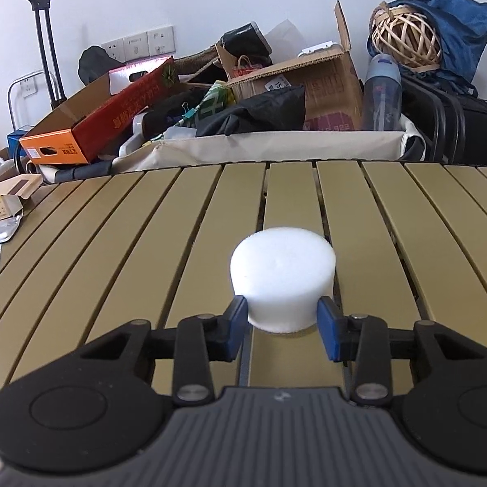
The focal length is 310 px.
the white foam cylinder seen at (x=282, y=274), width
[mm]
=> ~53 millimetres
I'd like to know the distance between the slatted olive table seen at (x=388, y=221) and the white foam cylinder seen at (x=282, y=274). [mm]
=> ~163 millimetres
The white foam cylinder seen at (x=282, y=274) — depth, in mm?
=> ~152 millimetres
